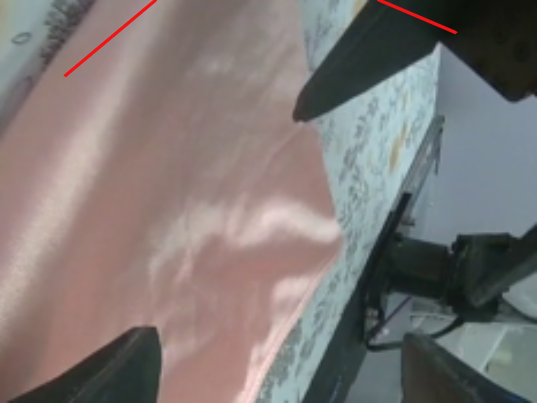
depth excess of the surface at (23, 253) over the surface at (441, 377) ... 52 millimeters.
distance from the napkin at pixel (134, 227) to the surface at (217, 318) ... 87 millimeters.
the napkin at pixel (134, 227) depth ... 215 millimeters.
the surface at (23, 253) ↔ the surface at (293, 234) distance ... 210 millimeters.
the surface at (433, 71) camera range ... 787 millimeters.
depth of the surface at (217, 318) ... 287 millimeters.
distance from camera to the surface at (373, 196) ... 580 millimeters.
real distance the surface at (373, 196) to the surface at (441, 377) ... 477 millimeters.
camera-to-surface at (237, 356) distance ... 320 millimeters.
